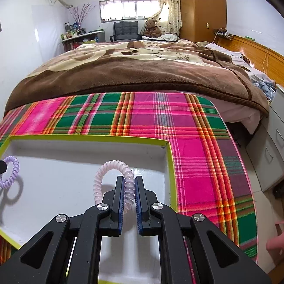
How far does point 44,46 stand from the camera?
1246mm

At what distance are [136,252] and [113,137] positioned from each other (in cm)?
13.1

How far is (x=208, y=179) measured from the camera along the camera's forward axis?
15.3 cm

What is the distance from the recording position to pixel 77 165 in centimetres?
16.2

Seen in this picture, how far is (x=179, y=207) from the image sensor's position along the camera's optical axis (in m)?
0.132

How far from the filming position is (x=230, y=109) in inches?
22.46

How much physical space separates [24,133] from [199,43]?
2208 mm

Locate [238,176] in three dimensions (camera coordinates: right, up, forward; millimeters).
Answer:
(142, -47, 154)

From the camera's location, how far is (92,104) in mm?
260

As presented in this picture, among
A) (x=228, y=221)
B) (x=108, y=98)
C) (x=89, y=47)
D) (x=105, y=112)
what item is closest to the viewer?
(x=228, y=221)

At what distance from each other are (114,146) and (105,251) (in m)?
0.121

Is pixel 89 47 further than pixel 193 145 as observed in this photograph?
Yes

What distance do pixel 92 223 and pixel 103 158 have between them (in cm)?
11.6

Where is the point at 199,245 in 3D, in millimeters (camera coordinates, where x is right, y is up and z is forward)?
(29, -48, 45)

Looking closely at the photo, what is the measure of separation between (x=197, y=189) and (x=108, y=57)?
0.855m

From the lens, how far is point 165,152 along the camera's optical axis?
156 millimetres

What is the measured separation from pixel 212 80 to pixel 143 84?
1.136ft

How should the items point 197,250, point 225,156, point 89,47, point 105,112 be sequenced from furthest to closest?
point 89,47 → point 105,112 → point 225,156 → point 197,250

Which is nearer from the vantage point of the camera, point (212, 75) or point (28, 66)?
point (212, 75)

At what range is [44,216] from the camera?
0.362 feet

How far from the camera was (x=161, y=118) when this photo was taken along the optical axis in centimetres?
22.7

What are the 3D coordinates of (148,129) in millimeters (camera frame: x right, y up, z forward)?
(10, 20, 210)

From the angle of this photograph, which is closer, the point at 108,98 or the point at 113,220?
the point at 113,220
